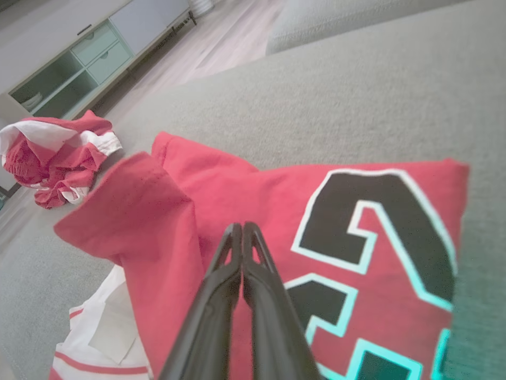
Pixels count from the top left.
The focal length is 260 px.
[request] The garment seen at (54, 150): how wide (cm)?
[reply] Approximately 15.0 centimeters
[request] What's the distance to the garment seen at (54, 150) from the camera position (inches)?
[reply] Approximately 13.7 inches
